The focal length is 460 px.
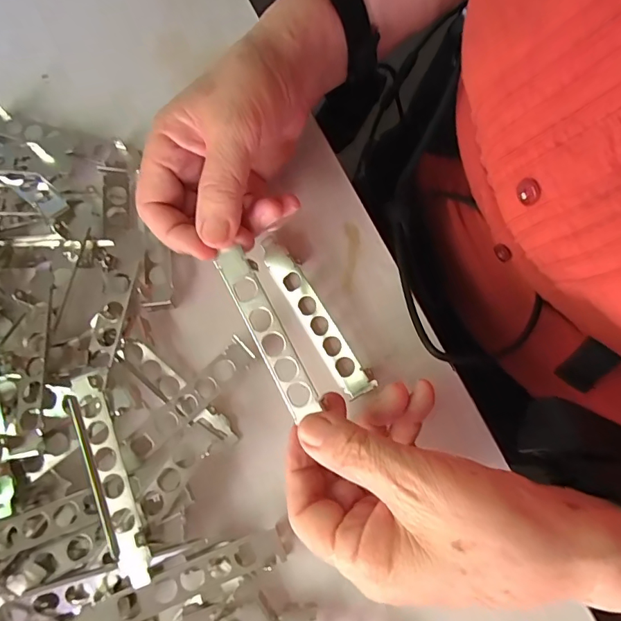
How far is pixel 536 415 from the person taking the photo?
0.870 feet

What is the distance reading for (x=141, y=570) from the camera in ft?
0.806

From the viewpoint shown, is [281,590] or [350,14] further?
[350,14]

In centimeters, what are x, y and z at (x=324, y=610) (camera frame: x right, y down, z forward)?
(0.8, 17.1, 26.0)

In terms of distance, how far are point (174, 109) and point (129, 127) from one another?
0.096 meters

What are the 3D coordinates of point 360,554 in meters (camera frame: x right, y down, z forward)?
(0.022, 0.108, 0.201)

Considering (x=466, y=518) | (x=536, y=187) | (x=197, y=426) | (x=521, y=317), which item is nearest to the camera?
(x=466, y=518)

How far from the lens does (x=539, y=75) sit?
0.202 m

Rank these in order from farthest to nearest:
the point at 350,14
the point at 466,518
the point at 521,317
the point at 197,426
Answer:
the point at 521,317 > the point at 350,14 > the point at 197,426 > the point at 466,518

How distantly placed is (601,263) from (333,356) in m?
0.153

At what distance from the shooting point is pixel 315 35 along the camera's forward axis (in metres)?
0.280

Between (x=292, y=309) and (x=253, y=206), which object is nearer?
(x=253, y=206)

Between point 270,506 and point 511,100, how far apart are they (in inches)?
10.08

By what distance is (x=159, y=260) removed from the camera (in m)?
0.308

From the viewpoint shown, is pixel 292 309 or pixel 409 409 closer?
pixel 409 409

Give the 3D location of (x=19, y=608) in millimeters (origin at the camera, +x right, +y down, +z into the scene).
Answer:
(-151, 155, 239)

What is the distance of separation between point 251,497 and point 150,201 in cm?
18.5

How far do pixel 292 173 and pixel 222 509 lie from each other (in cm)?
22.1

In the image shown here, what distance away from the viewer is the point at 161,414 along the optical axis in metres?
0.283

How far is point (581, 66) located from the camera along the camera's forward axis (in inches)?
7.50

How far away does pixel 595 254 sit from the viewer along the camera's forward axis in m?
0.209

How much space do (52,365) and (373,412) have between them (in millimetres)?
203

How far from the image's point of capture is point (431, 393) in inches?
9.57
